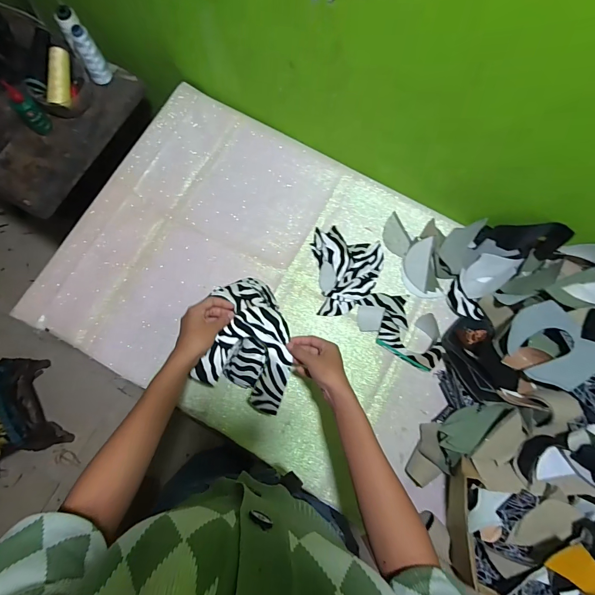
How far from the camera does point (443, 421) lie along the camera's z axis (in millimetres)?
624

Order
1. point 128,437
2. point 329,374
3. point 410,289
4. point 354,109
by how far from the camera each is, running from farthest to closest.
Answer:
point 410,289 → point 354,109 → point 329,374 → point 128,437

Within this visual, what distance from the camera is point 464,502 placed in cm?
53.7

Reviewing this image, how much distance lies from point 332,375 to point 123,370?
0.413 meters

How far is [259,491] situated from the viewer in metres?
0.389

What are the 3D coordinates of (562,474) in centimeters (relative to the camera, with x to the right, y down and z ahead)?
(41.1, 27.9, 57.0)

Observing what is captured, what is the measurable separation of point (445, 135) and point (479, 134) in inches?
2.06

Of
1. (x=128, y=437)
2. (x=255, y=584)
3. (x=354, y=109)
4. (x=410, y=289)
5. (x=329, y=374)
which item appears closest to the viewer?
(x=255, y=584)

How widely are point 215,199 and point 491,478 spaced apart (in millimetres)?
716

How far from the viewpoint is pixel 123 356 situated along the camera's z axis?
0.650 meters

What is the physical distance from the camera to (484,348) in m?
0.630

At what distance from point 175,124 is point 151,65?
0.181 m

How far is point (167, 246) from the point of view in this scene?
0.709 m

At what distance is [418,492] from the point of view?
2.106 ft

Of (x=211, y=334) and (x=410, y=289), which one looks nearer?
(x=211, y=334)

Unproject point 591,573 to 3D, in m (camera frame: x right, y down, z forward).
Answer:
(0.390, 0.371, 0.486)

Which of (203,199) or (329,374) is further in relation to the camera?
(203,199)

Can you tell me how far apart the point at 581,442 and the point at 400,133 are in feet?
1.921

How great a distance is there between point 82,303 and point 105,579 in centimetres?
58.1

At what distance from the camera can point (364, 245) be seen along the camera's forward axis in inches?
28.77

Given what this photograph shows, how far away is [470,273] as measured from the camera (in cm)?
70.6

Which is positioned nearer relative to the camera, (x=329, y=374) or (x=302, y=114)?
(x=329, y=374)

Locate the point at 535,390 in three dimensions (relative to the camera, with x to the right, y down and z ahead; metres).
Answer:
(0.393, 0.157, 0.611)
